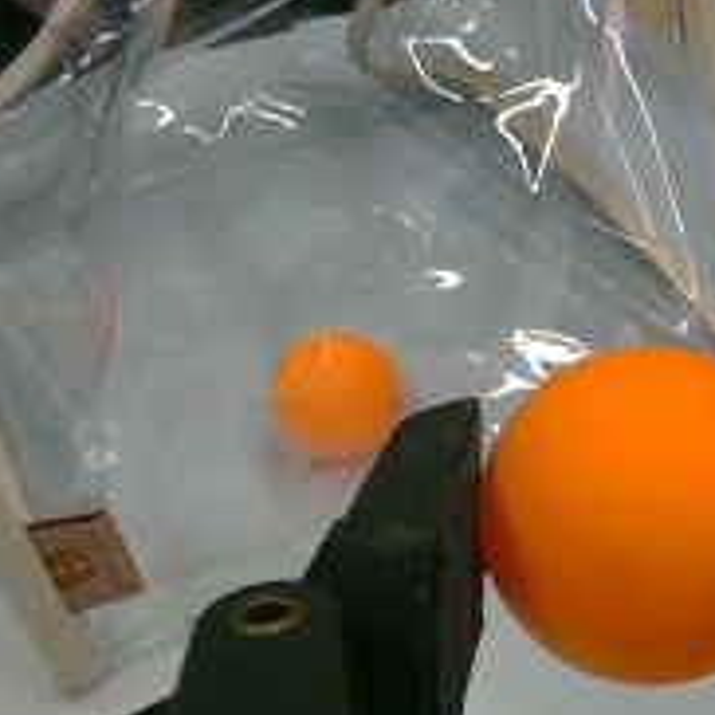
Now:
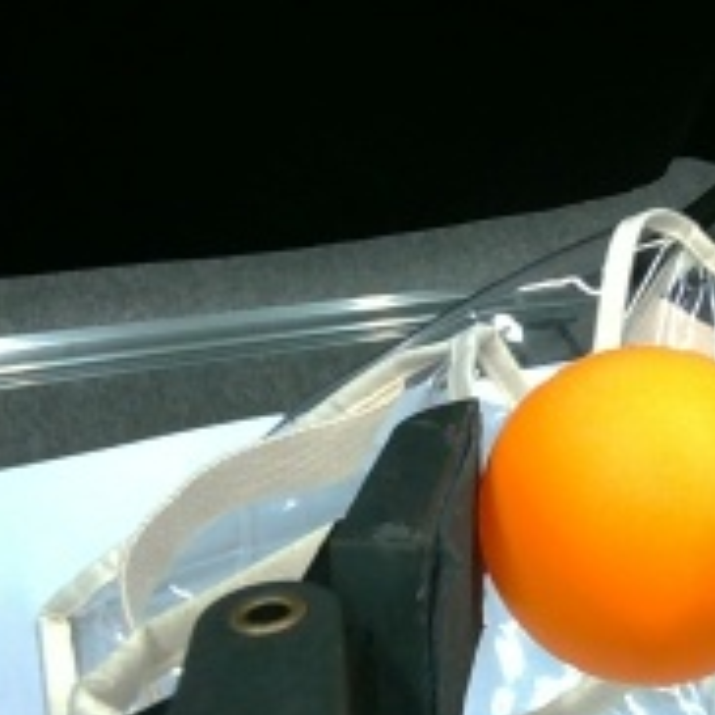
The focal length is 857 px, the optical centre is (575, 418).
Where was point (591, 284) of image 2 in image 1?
out of view
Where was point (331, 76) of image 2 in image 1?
out of view
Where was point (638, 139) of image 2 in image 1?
out of view
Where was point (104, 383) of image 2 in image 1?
hidden
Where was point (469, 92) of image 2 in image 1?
out of view
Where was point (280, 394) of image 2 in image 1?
hidden
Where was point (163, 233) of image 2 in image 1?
hidden
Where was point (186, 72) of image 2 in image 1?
out of view
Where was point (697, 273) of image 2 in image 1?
out of view
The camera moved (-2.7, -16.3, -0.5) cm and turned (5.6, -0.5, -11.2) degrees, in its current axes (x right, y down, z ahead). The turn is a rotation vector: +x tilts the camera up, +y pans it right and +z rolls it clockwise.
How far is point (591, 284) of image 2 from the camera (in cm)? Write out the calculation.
In image 1: out of view, so can't triangulate
Estimated depth ≈ 33.9 cm
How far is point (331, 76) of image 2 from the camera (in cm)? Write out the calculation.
In image 1: out of view, so can't triangulate
Estimated depth ≈ 113.9 cm
